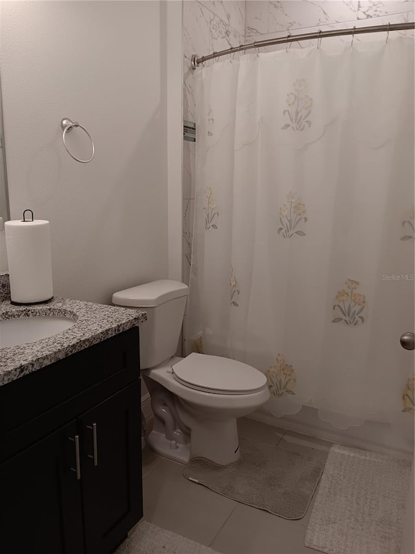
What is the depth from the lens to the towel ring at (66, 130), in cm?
176.4
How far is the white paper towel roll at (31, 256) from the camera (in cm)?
151.2
